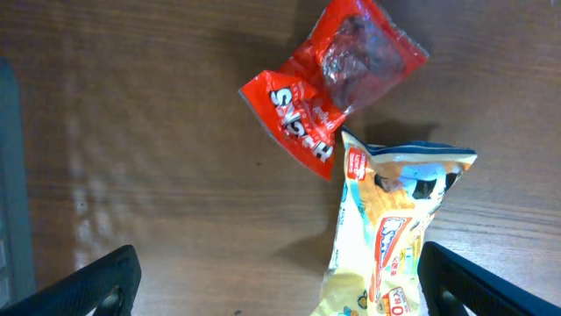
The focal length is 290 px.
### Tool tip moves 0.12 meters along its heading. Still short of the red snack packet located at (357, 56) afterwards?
Yes.

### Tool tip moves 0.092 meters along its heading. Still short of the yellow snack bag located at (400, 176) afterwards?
Yes.

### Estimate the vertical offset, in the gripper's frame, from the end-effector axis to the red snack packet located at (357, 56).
0.043 meters up.

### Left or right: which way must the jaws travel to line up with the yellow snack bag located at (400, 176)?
right

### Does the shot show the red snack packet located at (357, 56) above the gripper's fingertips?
Yes.

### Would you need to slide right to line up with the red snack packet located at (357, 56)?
Yes.

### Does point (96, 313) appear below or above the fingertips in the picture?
Below.

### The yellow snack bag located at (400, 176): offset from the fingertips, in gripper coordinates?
0.103 meters right, 0.050 meters down and 0.144 meters forward.

